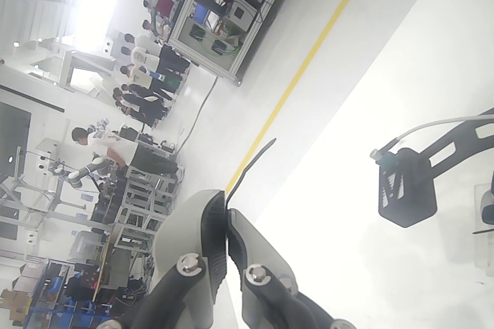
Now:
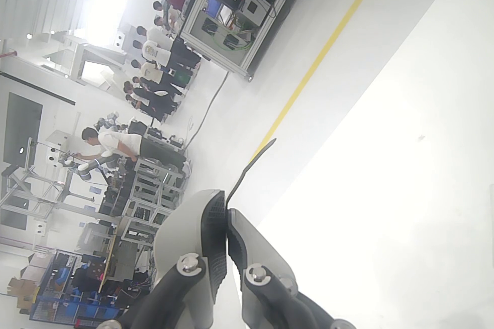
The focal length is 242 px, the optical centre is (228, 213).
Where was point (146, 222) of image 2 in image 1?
[139, 229]
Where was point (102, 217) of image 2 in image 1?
[95, 224]
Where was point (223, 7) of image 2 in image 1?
[211, 13]
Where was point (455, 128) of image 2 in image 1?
[433, 132]
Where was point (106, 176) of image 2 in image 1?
[97, 183]
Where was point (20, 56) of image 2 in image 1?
[7, 64]
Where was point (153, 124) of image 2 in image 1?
[144, 130]
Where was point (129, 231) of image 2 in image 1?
[122, 238]
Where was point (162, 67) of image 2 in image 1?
[151, 73]
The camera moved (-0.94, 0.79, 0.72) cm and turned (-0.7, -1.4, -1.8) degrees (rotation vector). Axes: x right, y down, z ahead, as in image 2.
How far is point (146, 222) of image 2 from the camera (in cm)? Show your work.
Match in image 1: (139, 229)
Lens distortion: small
Corrected for the turn = (139, 229) rotated by (0.7, 1.4, 1.8) degrees = (145, 223)
Parallax in x = 145 - 146 = -1 px, too small to triangulate
Depth ≈ 376.0 cm
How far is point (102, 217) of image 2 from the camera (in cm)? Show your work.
Match in image 1: (95, 224)
Lens distortion: small
Corrected for the turn = (95, 224) rotated by (0.7, 1.4, 1.8) degrees = (102, 217)
Parallax in x = 102 - 102 = 0 px, too small to triangulate
Depth ≈ 423.2 cm
